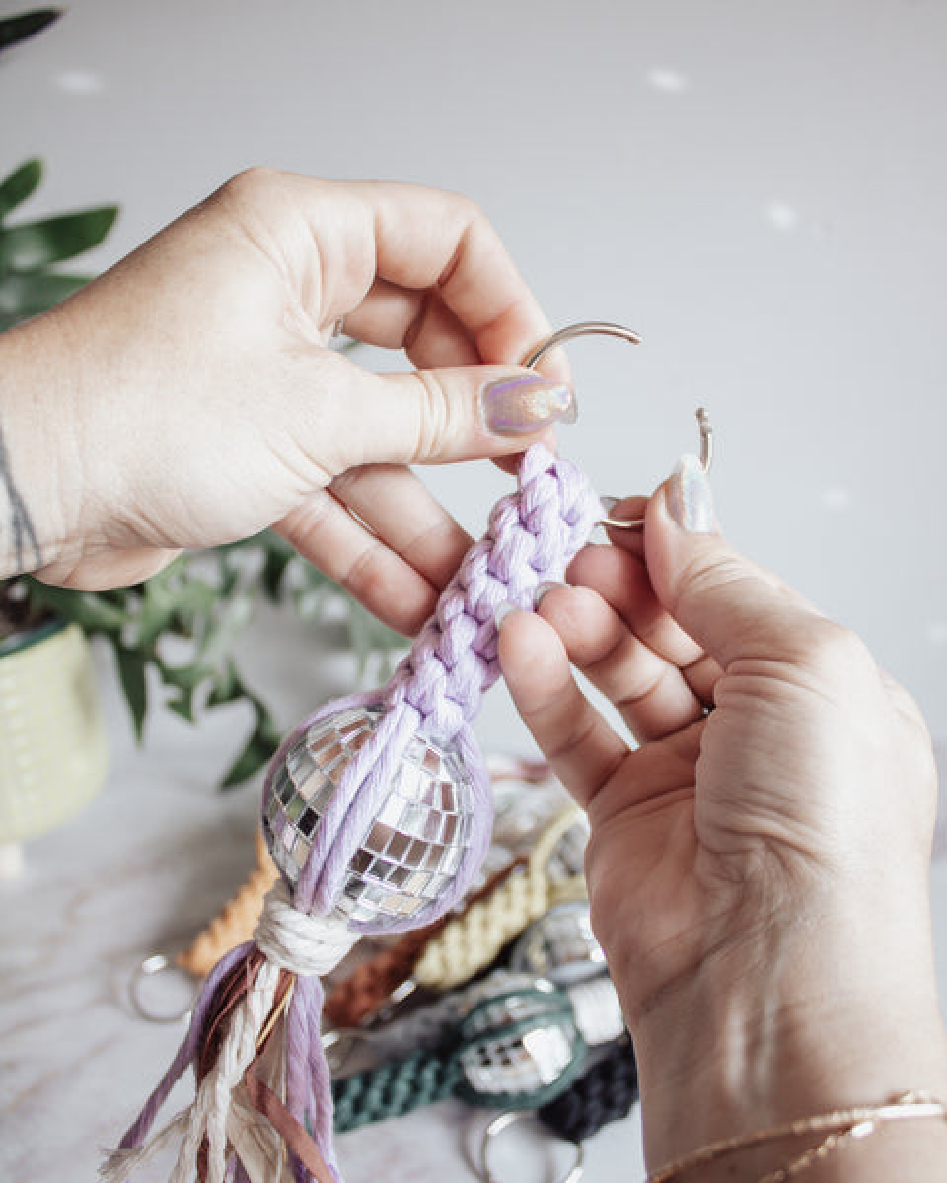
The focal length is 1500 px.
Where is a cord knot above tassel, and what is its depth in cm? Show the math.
Location: (300, 937)
Edges: (261, 915), (342, 957)
Span in the image = √((342 - 261)² + (957 - 915)²) = 91 px
Real span ≈ 1.7 cm
Distance from the camera = focal length × real span / span in the image = 1500 × 1.7 / 91 = 28.0 cm
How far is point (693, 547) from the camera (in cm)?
30.1
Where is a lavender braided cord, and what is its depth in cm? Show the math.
Location: (452, 669)
Edges: (322, 909), (567, 464)
Span in the image = √((567 - 322)² + (909 - 464)²) = 508 px
Real span ≈ 10.1 cm
Distance from the camera = focal length × real span / span in the image = 1500 × 10.1 / 508 = 29.8 cm
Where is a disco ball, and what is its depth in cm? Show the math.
Location: (391, 836)
Edges: (285, 758), (456, 872)
Span in the image = √((456 - 285)² + (872 - 758)²) = 206 px
Real span ≈ 3.9 cm
Distance from the camera = focal length × real span / span in the image = 1500 × 3.9 / 206 = 28.4 cm
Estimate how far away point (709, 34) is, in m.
0.39
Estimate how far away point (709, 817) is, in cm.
28.6
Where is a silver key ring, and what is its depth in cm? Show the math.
Location: (634, 342)
Edges: (575, 324), (705, 472)
Span in the image = √((705 - 575)² + (472 - 324)²) = 197 px
Real span ≈ 4.0 cm
Distance from the camera = focal length × real span / span in the image = 1500 × 4.0 / 197 = 30.5 cm
